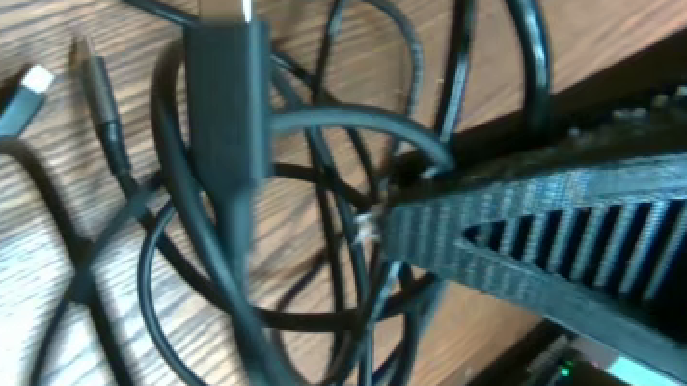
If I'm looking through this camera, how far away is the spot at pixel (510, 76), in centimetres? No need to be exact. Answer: approx. 35 centimetres
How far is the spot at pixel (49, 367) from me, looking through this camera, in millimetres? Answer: approx. 217 millimetres
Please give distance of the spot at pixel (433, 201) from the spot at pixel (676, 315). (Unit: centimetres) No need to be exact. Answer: approx. 5 centimetres
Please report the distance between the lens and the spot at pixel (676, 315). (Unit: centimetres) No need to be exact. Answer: approx. 13 centimetres
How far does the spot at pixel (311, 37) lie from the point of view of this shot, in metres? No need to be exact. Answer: approx. 0.25 metres
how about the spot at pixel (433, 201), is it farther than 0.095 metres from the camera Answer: yes
